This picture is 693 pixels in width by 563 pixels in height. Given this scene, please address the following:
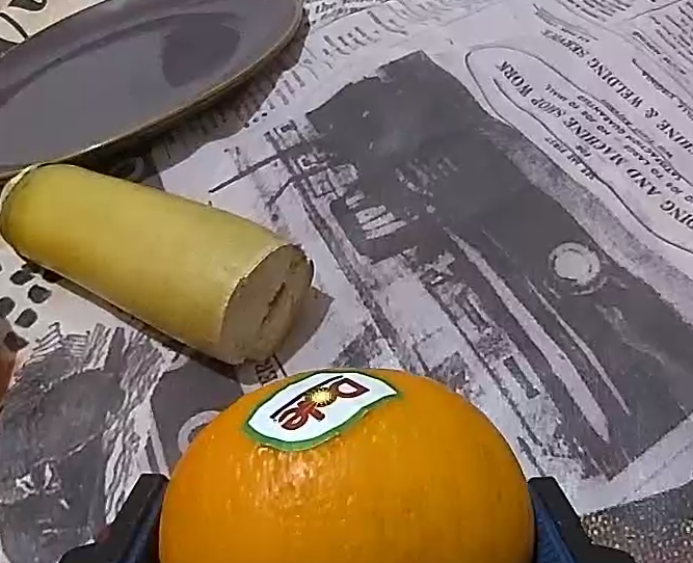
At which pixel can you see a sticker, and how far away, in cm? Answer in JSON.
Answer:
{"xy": [322, 408], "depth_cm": 9.0}

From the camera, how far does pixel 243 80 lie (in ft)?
0.777

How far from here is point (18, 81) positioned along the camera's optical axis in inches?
12.31

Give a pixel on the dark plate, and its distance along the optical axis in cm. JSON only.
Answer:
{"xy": [113, 82], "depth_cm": 29.2}

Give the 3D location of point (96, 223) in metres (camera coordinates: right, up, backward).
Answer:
(-0.072, 0.017, -0.175)

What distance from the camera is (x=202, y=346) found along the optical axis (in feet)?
0.519

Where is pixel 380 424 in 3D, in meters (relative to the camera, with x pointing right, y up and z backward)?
(0.005, -0.020, -0.087)

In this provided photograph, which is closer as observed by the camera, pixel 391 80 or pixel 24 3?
pixel 391 80

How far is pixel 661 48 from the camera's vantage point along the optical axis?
0.715ft

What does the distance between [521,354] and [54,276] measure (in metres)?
0.151

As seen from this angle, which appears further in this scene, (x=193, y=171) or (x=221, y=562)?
(x=193, y=171)

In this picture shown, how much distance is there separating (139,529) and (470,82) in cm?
18.8

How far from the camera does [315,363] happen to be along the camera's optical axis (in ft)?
0.530

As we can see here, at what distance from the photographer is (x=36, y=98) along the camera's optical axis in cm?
30.2

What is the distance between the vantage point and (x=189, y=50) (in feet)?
0.947

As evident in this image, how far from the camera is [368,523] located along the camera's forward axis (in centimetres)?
7.9

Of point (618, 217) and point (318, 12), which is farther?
point (318, 12)

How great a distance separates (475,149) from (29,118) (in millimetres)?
221

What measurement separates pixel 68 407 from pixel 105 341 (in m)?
0.024
